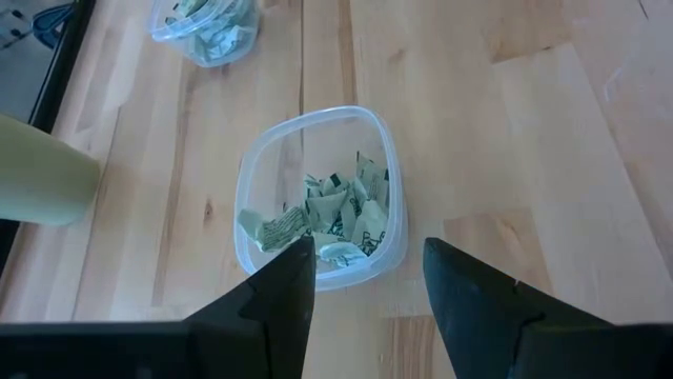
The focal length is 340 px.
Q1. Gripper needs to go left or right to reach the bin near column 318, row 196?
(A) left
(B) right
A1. A

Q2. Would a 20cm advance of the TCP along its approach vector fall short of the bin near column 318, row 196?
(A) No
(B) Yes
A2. A

